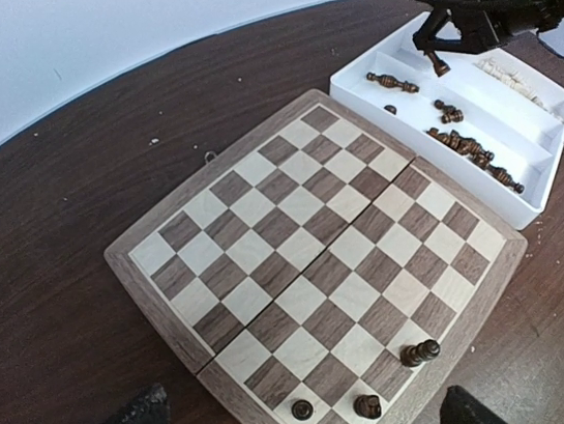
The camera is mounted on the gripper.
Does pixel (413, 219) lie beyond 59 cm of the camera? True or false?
False
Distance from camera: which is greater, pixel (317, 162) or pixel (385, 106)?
Pixel (385, 106)
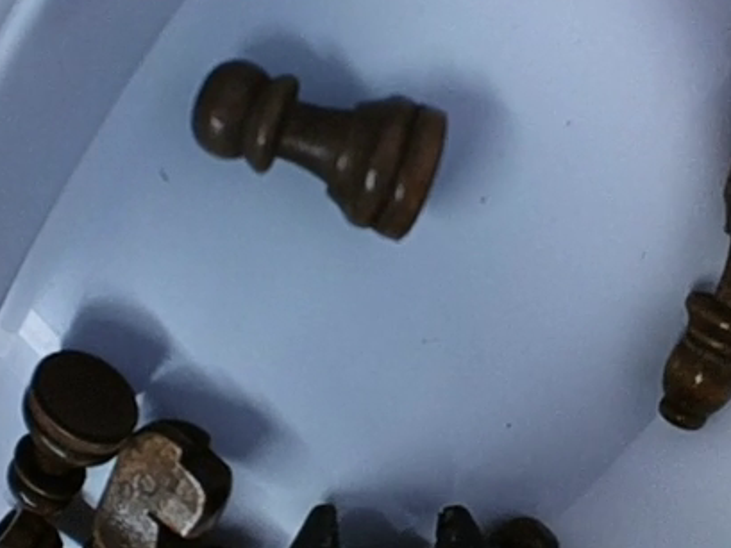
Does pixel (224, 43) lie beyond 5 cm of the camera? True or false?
True
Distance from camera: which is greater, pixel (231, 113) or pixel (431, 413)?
Pixel (431, 413)
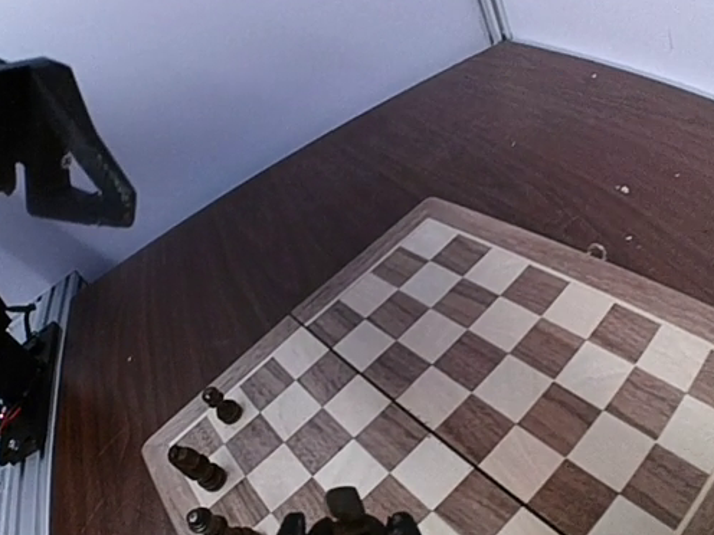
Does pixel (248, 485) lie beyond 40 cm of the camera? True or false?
False
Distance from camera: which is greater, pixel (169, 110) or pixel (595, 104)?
Pixel (169, 110)
